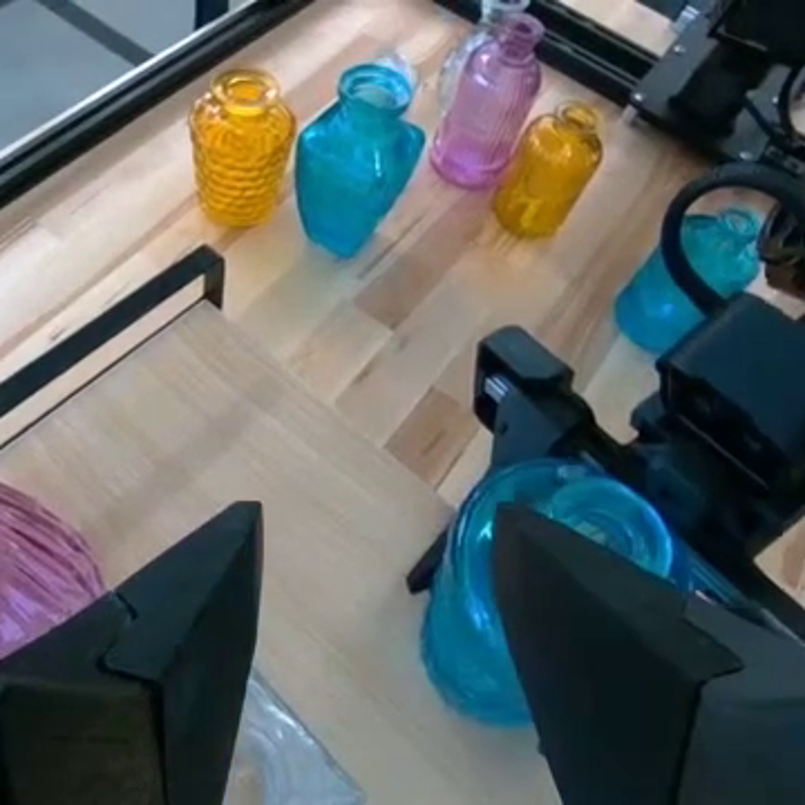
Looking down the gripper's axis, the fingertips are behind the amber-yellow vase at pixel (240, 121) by 0.405 metres.
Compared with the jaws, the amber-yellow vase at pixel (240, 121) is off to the left.
